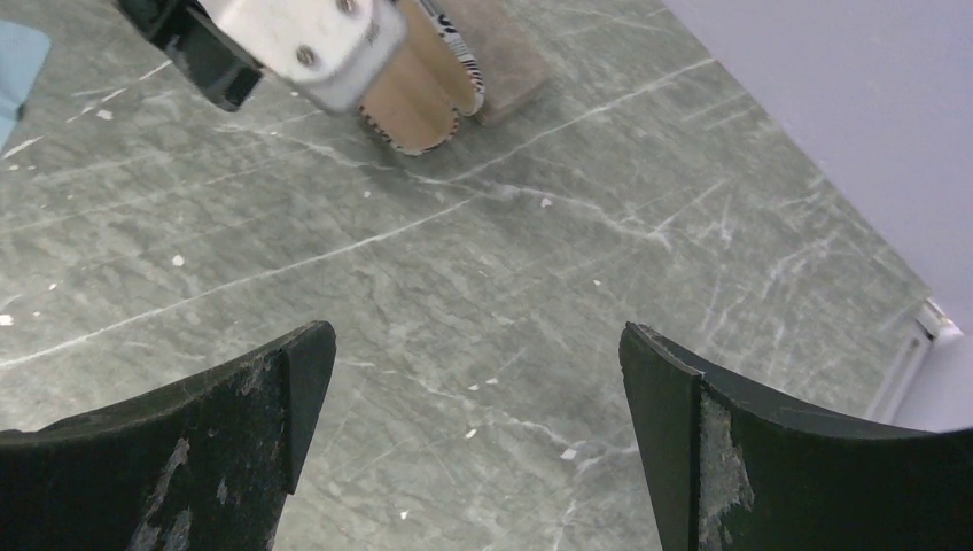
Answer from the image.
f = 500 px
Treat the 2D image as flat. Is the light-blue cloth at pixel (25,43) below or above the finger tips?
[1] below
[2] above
2
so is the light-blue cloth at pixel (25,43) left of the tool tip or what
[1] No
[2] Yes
2
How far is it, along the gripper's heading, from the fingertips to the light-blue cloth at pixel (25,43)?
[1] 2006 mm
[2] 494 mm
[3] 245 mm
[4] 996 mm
3
